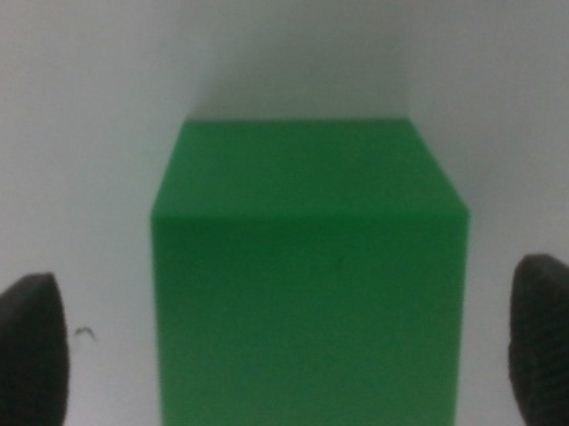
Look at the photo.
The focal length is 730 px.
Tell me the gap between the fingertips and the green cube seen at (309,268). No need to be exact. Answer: Looks like 1 cm.
